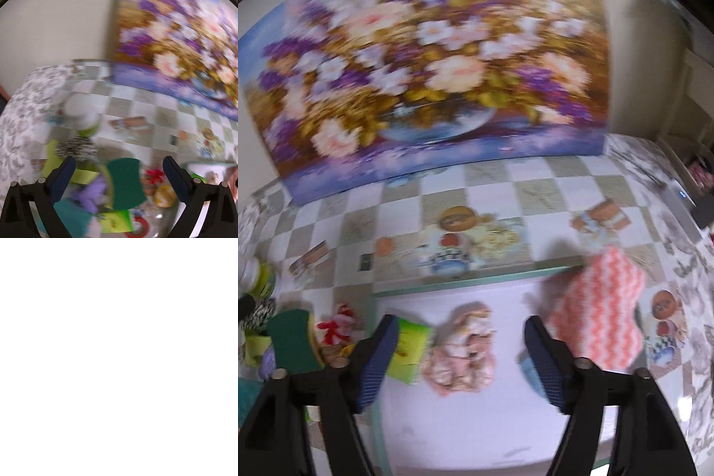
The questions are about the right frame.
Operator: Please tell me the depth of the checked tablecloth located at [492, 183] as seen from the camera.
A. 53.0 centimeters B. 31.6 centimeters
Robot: B.
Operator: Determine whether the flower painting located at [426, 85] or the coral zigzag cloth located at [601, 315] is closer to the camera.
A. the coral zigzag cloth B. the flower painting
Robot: A.
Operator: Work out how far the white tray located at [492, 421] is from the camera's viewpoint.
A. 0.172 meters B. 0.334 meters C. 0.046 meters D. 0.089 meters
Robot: A.
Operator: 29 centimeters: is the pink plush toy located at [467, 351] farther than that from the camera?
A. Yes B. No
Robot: B.
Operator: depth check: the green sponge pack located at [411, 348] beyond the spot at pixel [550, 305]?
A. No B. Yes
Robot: A.
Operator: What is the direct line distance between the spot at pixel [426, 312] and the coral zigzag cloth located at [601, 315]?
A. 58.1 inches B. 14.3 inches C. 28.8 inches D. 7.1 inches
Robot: D.
